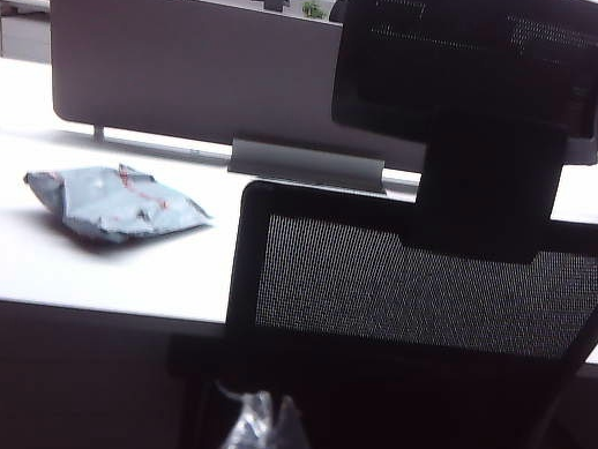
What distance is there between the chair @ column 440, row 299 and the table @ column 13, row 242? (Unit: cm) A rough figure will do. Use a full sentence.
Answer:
The vector from the chair @ column 440, row 299 to the table @ column 13, row 242 has a length of 61 centimeters.
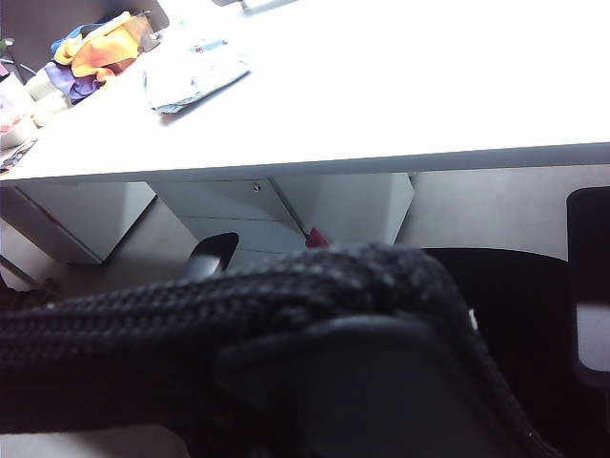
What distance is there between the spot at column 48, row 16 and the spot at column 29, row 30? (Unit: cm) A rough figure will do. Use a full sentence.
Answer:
The vector from the spot at column 48, row 16 to the spot at column 29, row 30 has a length of 14 centimeters.
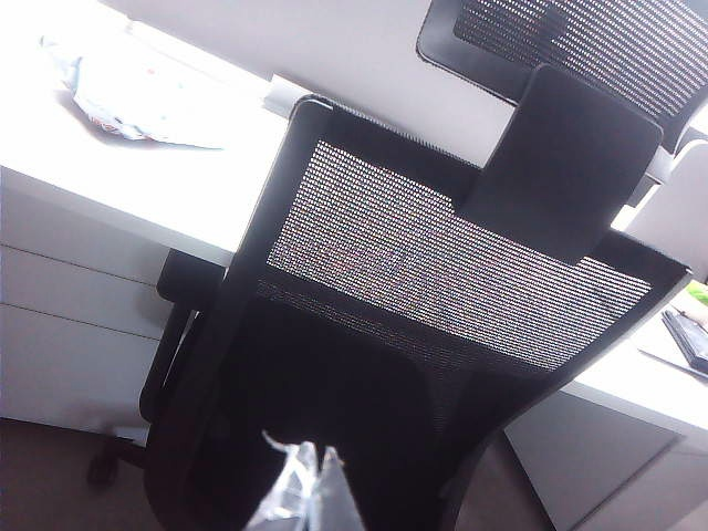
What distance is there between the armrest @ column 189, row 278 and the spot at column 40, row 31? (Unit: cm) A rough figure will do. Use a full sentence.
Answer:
The vector from the armrest @ column 189, row 278 to the spot at column 40, row 31 has a length of 58 centimeters.
